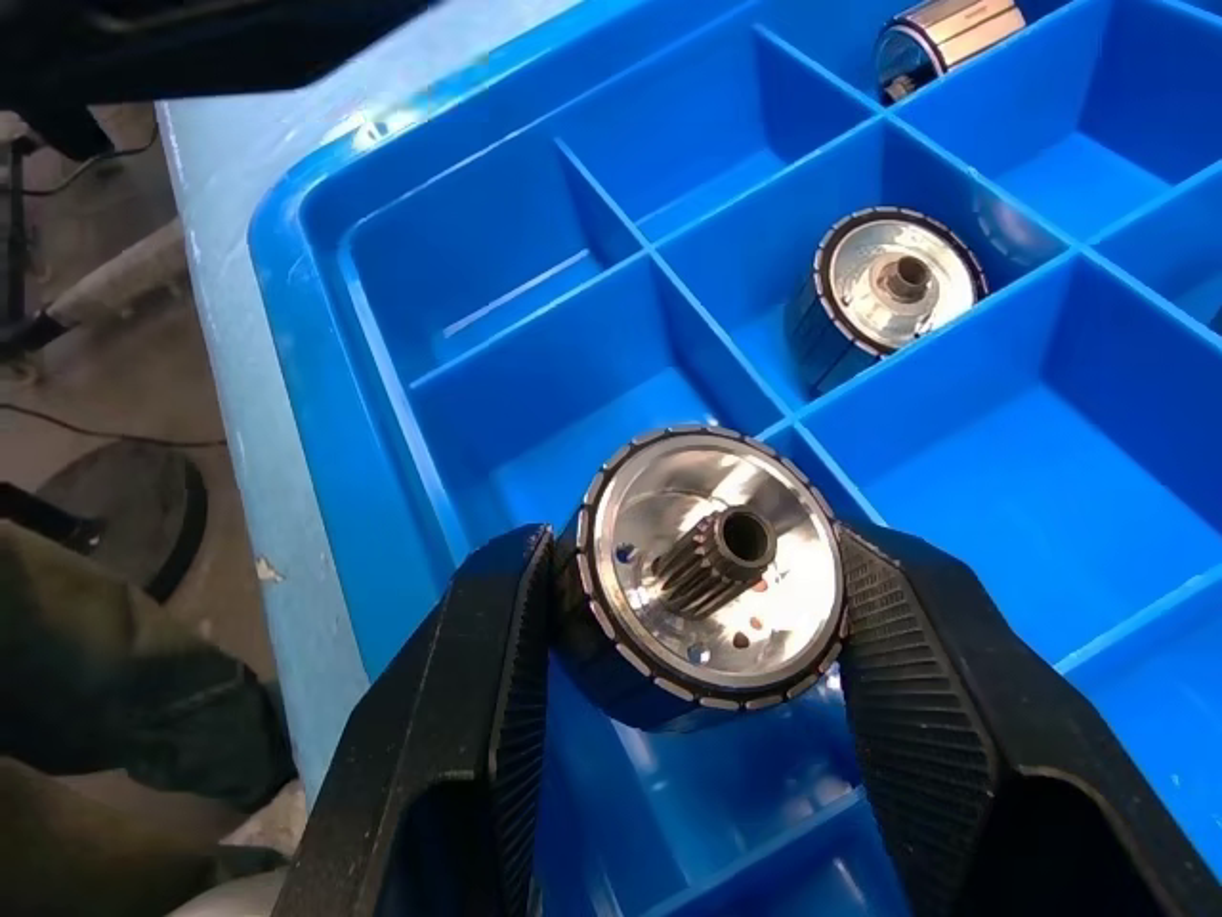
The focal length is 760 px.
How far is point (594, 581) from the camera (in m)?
0.09
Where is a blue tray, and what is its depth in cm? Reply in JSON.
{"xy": [592, 234], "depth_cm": 18.6}
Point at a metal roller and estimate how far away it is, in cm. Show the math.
Pixel: (697, 554)
Edges: (560, 579), (841, 579)
Size in pixels = 841 - 560 = 281 px
Actual size: about 3.4 cm
Depth = focal length * actual size / size in pixels = 760 * 3.4 / 281 = 9.2 cm
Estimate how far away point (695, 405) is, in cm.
16.9
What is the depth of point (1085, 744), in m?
0.06
